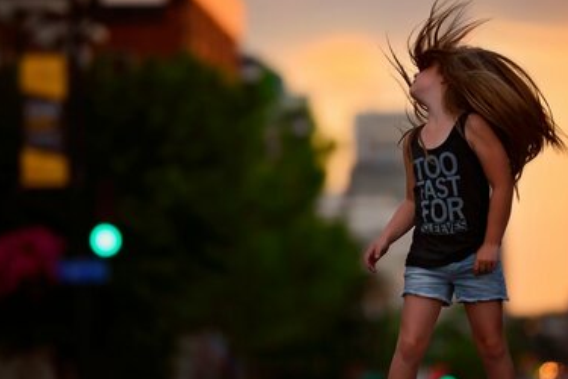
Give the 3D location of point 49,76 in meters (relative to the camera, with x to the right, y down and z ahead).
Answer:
(-3.50, -1.68, 35.21)

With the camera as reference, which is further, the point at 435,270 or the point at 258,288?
the point at 258,288

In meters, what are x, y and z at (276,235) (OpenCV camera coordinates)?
(-0.22, 1.36, 69.61)

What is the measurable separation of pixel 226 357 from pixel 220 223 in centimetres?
3612

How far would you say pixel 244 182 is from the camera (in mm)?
63163

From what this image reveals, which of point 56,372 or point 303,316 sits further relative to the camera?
point 303,316

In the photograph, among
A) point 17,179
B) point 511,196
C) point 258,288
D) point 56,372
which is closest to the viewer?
point 511,196

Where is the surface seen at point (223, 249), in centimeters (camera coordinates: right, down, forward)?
(-108, 107, 4224)

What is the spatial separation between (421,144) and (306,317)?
63534 millimetres

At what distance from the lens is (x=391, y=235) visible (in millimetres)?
9601

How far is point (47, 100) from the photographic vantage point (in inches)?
1377

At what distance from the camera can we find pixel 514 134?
362 inches

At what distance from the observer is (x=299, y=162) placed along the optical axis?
7246cm

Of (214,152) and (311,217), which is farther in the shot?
(311,217)

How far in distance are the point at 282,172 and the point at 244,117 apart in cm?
674

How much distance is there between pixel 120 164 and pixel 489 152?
108 feet

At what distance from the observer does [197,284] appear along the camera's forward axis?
4269 cm

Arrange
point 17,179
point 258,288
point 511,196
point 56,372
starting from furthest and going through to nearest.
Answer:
point 258,288
point 56,372
point 17,179
point 511,196

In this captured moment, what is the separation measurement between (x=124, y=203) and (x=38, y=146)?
7026 millimetres

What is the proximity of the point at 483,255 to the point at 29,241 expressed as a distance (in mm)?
24657

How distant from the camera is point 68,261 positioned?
102 ft

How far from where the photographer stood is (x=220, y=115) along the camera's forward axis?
56997 millimetres

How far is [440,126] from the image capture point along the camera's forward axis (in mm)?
9303
